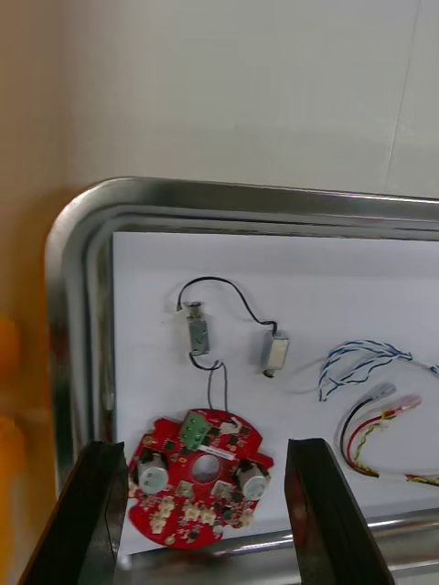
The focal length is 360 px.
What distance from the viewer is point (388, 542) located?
260mm

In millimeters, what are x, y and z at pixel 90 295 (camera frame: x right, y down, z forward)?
(-60, 6, 179)

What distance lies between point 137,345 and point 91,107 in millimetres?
122

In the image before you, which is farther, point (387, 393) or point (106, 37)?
point (387, 393)

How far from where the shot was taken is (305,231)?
0.650 ft

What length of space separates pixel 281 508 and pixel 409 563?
9.8 centimetres

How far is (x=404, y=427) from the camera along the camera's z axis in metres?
0.25

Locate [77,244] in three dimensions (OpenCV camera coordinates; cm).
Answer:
(-5.9, -1.7, 15.8)

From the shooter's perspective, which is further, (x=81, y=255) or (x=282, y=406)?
(x=282, y=406)

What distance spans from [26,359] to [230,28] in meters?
0.20

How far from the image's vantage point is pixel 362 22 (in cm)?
17.9

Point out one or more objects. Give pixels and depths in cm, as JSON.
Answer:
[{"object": "red circuit board", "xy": [200, 475], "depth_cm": 22.3}]

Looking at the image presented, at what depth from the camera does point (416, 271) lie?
0.22 meters

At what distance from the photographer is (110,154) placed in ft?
0.57

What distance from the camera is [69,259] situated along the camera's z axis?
0.513 feet

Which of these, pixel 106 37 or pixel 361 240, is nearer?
pixel 106 37

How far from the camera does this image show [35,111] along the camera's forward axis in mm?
164

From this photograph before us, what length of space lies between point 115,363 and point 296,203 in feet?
0.42
